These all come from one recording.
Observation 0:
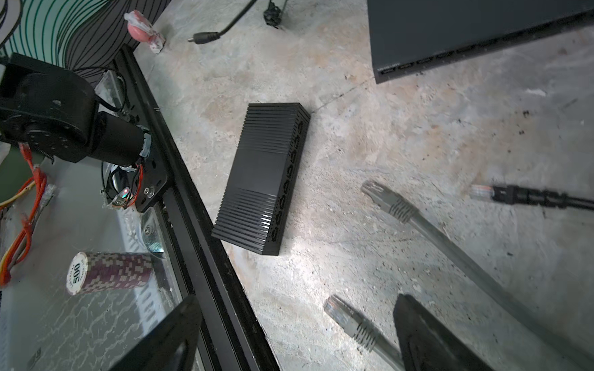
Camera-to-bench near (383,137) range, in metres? Seen from the camera, the bench near (383,137) lies at a depth of 0.205 metres.
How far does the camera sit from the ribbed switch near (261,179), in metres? The ribbed switch near (261,179) appears at a camera distance of 0.221 metres.
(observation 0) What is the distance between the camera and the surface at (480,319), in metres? The distance from the camera to the surface at (480,319) comes out to 0.151 metres.
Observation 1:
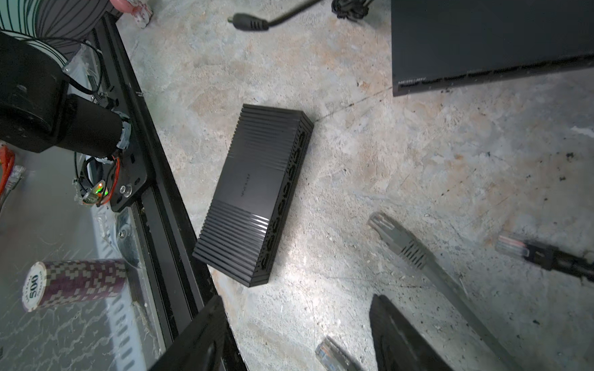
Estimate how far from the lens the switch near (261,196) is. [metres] The switch near (261,196) is at a depth of 0.190 metres.
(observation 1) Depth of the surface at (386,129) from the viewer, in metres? The depth at the surface at (386,129) is 0.186 metres.
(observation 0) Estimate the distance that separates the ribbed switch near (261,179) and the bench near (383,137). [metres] distance from the ribbed switch near (261,179) to the bench near (383,137) is roughly 0.119 metres
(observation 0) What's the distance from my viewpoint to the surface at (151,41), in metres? The estimated depth of the surface at (151,41) from the camera is 0.407 metres.
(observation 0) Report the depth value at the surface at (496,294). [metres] The surface at (496,294) lies at roughly 0.150 metres from the camera.
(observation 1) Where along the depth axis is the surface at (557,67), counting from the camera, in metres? The z-distance from the camera to the surface at (557,67) is 0.144 metres.
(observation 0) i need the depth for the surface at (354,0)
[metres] Seen from the camera, the surface at (354,0) lies at a depth of 0.253 metres.
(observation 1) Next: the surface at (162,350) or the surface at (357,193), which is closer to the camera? When the surface at (162,350) and the surface at (357,193) are compared by distance to the camera, the closer is the surface at (162,350).
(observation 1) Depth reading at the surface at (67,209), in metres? The surface at (67,209) is at a depth of 0.345 metres.
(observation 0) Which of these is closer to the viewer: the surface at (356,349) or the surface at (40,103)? Of the surface at (40,103) and the surface at (356,349), the one nearer the lens is the surface at (356,349).
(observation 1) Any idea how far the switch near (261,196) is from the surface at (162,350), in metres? Going straight from the switch near (261,196) to the surface at (162,350) covers 0.126 metres.
